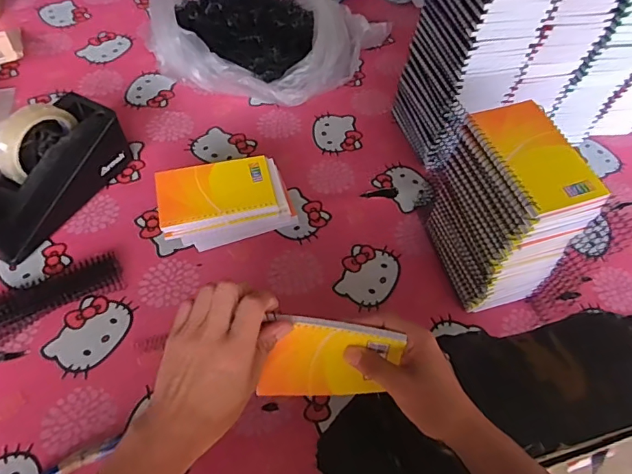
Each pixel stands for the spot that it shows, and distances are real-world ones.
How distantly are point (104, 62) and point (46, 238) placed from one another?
0.357m

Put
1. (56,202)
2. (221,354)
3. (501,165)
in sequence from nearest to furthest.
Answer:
1. (221,354)
2. (501,165)
3. (56,202)

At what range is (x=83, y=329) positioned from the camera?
1.799 ft

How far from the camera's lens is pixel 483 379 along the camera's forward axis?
1.763 feet

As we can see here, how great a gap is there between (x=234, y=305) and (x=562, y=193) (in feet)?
1.004

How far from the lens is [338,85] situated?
77.9 cm

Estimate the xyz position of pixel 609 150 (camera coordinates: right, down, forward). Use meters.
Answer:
(0.480, -0.141, 0.733)

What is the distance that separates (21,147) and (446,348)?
538 mm

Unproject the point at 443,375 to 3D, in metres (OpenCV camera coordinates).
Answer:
(0.112, 0.120, 0.414)

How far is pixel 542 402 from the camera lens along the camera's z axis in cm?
52.3

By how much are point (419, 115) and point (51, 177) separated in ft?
1.586

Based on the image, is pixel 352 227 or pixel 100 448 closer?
pixel 100 448

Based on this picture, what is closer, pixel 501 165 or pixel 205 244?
pixel 501 165

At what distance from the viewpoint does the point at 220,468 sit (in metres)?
0.475

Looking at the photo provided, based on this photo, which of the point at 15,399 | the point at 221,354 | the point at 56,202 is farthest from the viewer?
the point at 56,202

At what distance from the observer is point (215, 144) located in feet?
2.316

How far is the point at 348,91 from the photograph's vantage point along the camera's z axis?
780mm

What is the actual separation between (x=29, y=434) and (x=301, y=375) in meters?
0.272

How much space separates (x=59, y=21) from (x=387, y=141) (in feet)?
2.071

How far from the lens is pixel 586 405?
0.520m

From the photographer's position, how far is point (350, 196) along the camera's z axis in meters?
0.663

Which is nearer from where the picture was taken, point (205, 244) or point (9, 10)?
point (205, 244)

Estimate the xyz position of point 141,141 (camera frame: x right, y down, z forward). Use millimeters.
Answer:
(-254, -142, 703)
